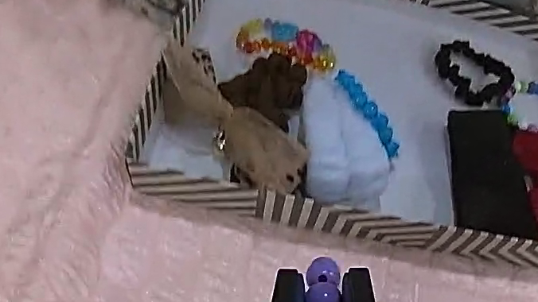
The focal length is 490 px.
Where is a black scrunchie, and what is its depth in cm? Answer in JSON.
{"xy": [494, 92], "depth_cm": 36.9}
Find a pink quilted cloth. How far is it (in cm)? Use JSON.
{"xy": [44, 289], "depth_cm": 22.2}
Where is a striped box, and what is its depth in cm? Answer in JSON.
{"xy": [269, 207], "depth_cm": 26.9}
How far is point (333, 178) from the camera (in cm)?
27.8
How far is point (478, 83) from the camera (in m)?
0.39
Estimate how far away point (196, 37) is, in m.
0.34
